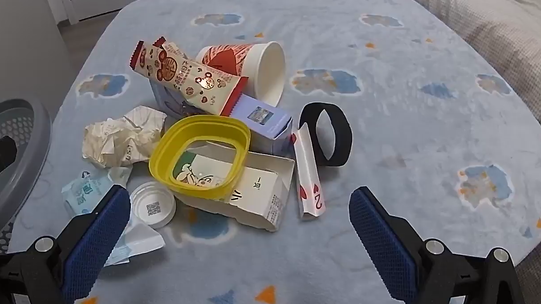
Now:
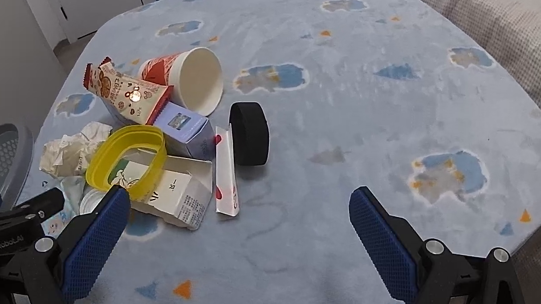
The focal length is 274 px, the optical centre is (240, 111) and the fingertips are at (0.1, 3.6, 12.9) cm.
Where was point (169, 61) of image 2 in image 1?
[242, 51]
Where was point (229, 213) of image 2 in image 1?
[313, 214]
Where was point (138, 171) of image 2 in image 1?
[211, 167]
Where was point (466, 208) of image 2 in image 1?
[499, 213]
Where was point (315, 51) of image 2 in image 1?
[365, 61]
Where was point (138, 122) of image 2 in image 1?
[211, 112]
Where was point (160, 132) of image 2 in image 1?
[243, 126]
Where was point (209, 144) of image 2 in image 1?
[287, 142]
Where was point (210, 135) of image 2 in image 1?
[290, 132]
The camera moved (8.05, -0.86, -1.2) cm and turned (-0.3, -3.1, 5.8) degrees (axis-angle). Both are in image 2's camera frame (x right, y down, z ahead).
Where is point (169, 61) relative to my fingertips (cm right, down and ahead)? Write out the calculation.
Same point in image 1: (242, 51)
Lens distortion: small
Without the rotation = (242, 51) rotated by (0.3, 3.1, -5.8) degrees = (251, 49)
Parallax in x = 251 - 169 = 82 px
Pixels from centre = 251 - 240 = 11 px
Depth = (focal length · move right - pixels from centre · move ahead) / parallax = (274 · 8.05 - 11 · (-1.2)) / 82 = (2205.7 - (-13.2)) / 82 = 2218.9 / 82 = 27.1 cm
Right of the camera ≈ -7.3 cm
Down from the camera ≈ -5.1 cm
Offset = (right, down, depth) - fingertips = (-7.3, -5.1, 27.1) - (0.1, 3.6, 12.9) = (-7.4, -8.7, 14.2) cm
If I closed now, would that point be between the fingertips? no
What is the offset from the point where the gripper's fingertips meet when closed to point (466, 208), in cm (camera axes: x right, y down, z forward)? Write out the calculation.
Same point in image 1: (499, 213)
Lens distortion: too large to triangulate
Estimated depth ≈ 15.6 cm
Right of the camera ≈ 18.5 cm
Down from the camera ≈ 8.0 cm
Offset = (right, down, depth) - fingertips = (18.5, 8.0, 15.6) - (0.1, 3.6, 12.9) = (18.4, 4.4, 2.7) cm
If I closed now, would that point be between the fingertips? no
